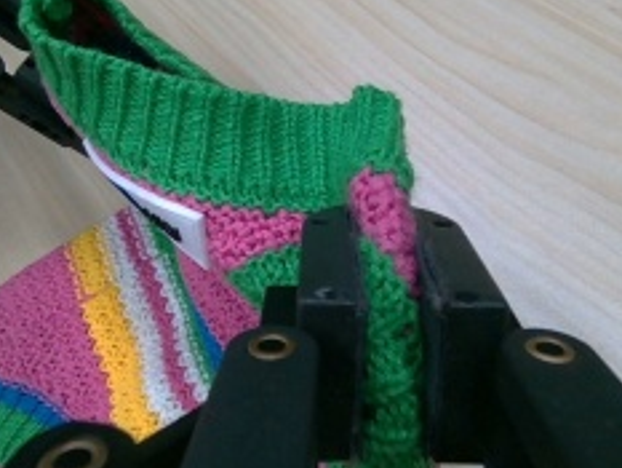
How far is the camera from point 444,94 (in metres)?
0.231

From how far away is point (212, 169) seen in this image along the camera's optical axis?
0.140 metres

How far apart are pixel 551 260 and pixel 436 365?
0.129 m

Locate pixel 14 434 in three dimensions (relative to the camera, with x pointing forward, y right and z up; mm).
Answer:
(186, -94, -63)

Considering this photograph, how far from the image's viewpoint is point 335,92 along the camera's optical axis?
24.3 cm

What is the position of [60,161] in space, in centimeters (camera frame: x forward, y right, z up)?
(25.2, -10.9, 3.2)

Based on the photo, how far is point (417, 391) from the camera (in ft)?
0.271

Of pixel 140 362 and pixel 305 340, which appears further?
pixel 140 362

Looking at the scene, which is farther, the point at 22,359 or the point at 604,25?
the point at 604,25

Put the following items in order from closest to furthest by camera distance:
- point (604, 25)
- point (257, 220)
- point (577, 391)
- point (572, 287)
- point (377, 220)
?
point (577, 391) < point (377, 220) < point (257, 220) < point (572, 287) < point (604, 25)

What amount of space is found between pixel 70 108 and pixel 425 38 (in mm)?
163

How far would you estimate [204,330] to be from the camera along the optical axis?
0.634ft

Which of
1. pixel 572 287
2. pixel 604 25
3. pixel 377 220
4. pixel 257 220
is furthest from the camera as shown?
pixel 604 25

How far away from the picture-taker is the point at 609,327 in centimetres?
17.7

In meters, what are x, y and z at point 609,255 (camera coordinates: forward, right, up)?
(0.188, 0.098, -0.007)

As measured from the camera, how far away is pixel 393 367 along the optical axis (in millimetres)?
83

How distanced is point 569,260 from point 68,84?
158 mm

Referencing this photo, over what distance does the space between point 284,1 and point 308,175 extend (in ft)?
0.552

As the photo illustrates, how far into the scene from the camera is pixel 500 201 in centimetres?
20.4

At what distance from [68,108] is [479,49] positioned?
0.560 ft

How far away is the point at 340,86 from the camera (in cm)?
24.3

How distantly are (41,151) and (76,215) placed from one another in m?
0.044

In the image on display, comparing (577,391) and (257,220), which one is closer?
(577,391)
